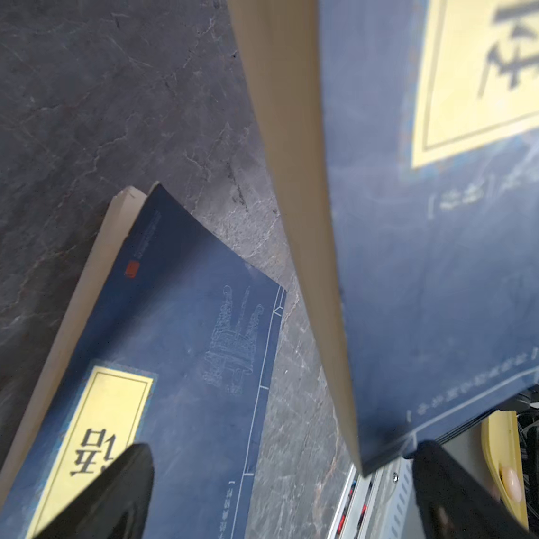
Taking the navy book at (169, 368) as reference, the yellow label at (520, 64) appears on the right side in the photo.
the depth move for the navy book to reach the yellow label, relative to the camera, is closer
